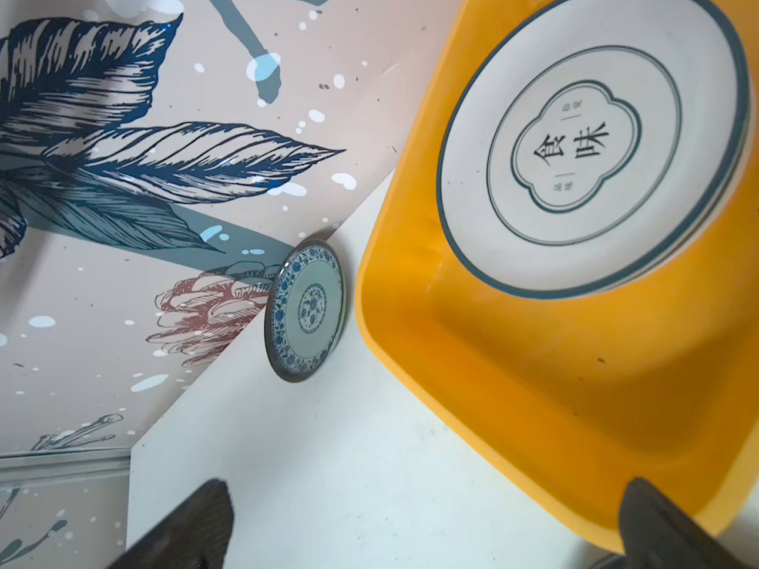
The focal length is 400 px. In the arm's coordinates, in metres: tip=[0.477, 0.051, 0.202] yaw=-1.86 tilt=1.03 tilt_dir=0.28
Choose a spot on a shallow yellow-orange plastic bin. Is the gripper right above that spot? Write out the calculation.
Shallow yellow-orange plastic bin: at (649, 379)
Where the gripper would land: (636, 454)
Offset right in the image ≈ 0.013 m
Offset up in the image ≈ 0.037 m
Image right, in the arm's axes = (cos(yaw), sin(yaw)) = (cos(-1.86), sin(-1.86)) = (-0.285, -0.958)
Image up, in the arm's axes = (-sin(yaw), cos(yaw)) = (0.958, -0.285)
Move = offset right × image right + offset up × image up = 0.013 × (-0.285, -0.958) + 0.037 × (0.958, -0.285) = (0.032, -0.023) m
Target = tip + move = (0.477, 0.051) + (0.032, -0.023) = (0.509, 0.028) m
Length of the move = √(0.032² + (-0.023)²) = 0.039 m
Lined up (within 0.02 m)? 0.039 ≥ 0.02, so no
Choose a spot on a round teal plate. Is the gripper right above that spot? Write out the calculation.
Round teal plate: at (308, 289)
Where the gripper would land: (636, 454)
Offset right in the image ≈ -0.326 m
Offset up in the image ≈ 0.156 m
Image right, in the arm's axes = (cos(yaw), sin(yaw)) = (cos(-1.86), sin(-1.86)) = (-0.285, -0.958)
Image up, in the arm's axes = (-sin(yaw), cos(yaw)) = (0.958, -0.285)
Move = offset right × image right + offset up × image up = -0.326 × (-0.285, -0.958) + 0.156 × (0.958, -0.285) = (0.242, 0.268) m
Target = tip + move = (0.477, 0.051) + (0.242, 0.268) = (0.719, 0.319) m
Length of the move = √(0.242² + 0.268²) = 0.361 m
Lined up (within 0.02 m)? 0.361 ≥ 0.02, so no
